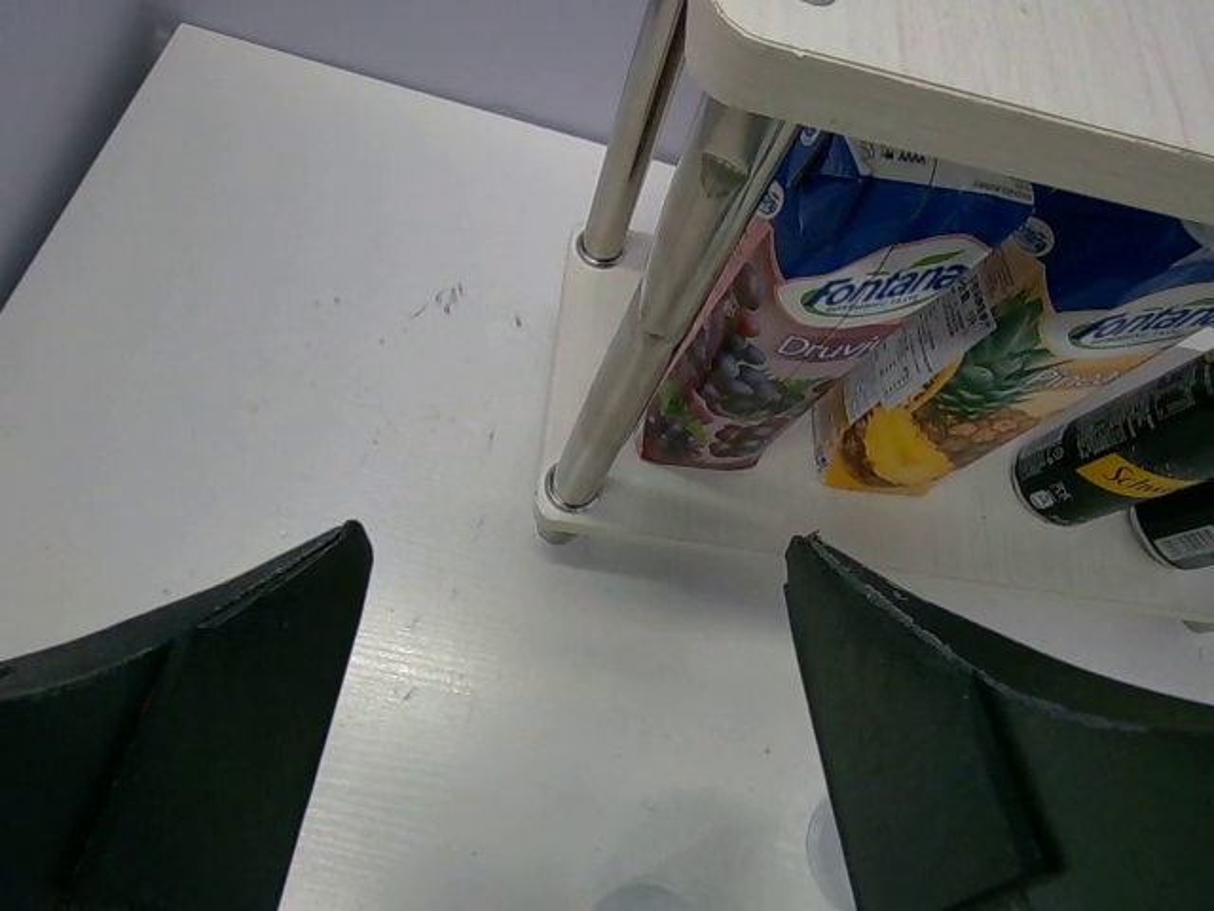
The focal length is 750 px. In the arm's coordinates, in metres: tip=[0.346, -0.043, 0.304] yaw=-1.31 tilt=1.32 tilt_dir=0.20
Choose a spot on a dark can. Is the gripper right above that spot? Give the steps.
Dark can: at (1140, 446)
Where the gripper would land: (478, 709)
Error right in the picture ≈ 0.311 m
Error up in the picture ≈ 0.117 m
Picture right, in the arm's axes = (cos(yaw), sin(yaw)) = (cos(-1.31), sin(-1.31)) = (0.258, -0.966)
Picture up, in the arm's axes = (-sin(yaw), cos(yaw)) = (0.966, 0.258)
Move = error right × picture right + error up × picture up = 0.311 × (0.258, -0.966) + 0.117 × (0.966, 0.258) = (0.193, -0.270) m
New position = tip + move = (0.346, -0.043) + (0.193, -0.270) = (0.539, -0.313) m
Distance to move = √(0.193² + (-0.270)²) = 0.332 m
Lined up (within 0.02 m)? 0.332 ≥ 0.02, so no
